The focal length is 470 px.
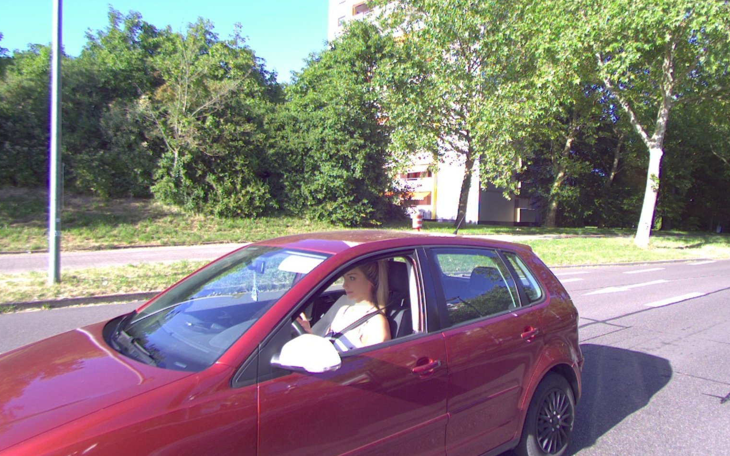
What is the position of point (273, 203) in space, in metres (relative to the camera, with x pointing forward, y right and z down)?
(21.18, -4.09, -1.05)

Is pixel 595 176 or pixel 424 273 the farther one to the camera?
pixel 595 176

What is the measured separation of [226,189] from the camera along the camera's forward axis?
803 inches

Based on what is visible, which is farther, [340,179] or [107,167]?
[340,179]

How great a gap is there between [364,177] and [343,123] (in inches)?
109

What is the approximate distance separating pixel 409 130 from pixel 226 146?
8.30 meters

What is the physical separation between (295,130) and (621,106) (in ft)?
61.3

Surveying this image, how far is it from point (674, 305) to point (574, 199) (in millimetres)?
30997

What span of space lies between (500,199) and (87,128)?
3713cm

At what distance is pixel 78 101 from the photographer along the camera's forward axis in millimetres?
20951

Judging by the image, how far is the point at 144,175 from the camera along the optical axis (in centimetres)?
1968

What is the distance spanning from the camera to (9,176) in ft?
59.0

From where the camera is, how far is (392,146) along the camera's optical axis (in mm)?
21281

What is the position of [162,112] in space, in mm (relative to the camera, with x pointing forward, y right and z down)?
(21187, -8977, -4937)

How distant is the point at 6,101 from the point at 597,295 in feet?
77.4

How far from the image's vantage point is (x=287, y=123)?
22.7 meters

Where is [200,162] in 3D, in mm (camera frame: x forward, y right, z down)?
(20027, -6866, -2671)

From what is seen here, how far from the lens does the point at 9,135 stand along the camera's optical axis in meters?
18.4

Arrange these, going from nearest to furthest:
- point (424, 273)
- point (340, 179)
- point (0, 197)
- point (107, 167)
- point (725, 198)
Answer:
point (424, 273), point (0, 197), point (107, 167), point (340, 179), point (725, 198)

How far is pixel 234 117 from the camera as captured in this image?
2261 centimetres

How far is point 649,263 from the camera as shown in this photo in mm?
17693

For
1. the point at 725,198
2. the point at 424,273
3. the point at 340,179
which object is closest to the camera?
the point at 424,273

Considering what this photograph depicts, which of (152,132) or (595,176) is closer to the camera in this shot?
(152,132)
